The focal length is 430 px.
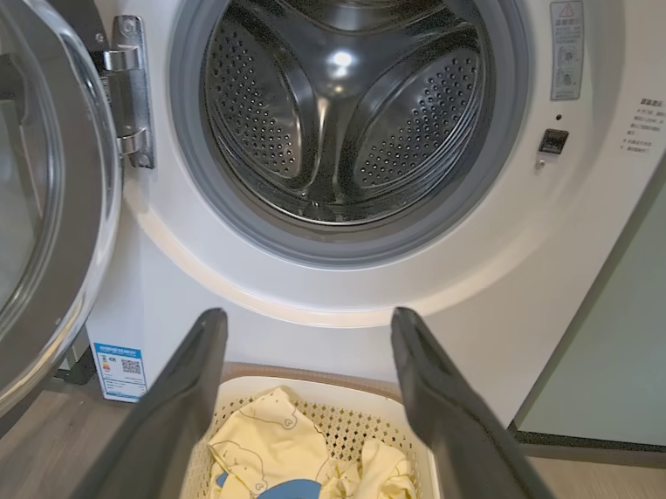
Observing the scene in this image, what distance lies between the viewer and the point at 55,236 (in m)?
0.308

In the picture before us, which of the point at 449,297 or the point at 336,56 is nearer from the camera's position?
the point at 336,56

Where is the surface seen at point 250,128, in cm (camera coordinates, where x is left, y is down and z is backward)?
(8.2, -11.9, -42.0)

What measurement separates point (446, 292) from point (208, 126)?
315 mm

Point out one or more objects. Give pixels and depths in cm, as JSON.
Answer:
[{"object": "clothes", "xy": [304, 493], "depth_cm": 50.8}]

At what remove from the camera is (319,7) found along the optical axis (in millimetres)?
362

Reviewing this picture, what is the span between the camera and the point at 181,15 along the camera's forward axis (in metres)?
0.358

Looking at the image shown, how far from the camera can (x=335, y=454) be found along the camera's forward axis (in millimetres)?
555

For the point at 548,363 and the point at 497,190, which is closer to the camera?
the point at 497,190

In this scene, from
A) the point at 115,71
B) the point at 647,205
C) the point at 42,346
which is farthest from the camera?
the point at 647,205

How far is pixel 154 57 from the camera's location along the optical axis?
1.236ft

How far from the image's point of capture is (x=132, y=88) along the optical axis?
387 mm

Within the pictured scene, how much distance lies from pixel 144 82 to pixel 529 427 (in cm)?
64.4

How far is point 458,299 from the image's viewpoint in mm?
490

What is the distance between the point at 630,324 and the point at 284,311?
0.401m

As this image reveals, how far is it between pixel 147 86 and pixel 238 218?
0.156m

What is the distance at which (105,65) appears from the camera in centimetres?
34.9

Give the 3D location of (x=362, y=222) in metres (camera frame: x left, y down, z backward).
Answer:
(-0.032, -0.030, -0.481)
